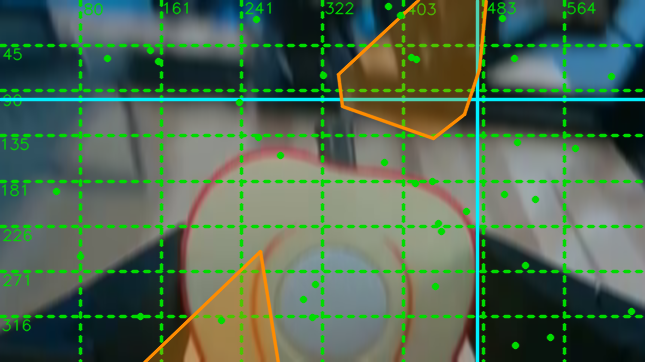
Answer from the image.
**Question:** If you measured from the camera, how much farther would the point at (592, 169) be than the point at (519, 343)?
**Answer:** The additional distance from the camera to the point at (592, 169), beyond the point at (519, 343), is 44.6cm.

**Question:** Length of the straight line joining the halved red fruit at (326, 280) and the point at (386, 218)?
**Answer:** Measured point to point, the halved red fruit at (326, 280) and the point at (386, 218) are 1.6cm apart.

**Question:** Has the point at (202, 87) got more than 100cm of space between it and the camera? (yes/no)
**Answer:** no

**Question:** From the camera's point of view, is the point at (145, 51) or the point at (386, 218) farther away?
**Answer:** In this photo, of the point at (386, 218) and the point at (145, 51), the more distant one is the point at (145, 51).

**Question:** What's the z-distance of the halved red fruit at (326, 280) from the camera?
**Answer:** The distance between the camera and the halved red fruit at (326, 280) comes out to 8.8cm.

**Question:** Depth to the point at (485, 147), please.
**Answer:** Measured from the camera, the point at (485, 147) is 53.4cm away.

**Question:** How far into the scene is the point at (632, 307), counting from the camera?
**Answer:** Relative to the camera, the point at (632, 307) sits at a depth of 7.2cm.

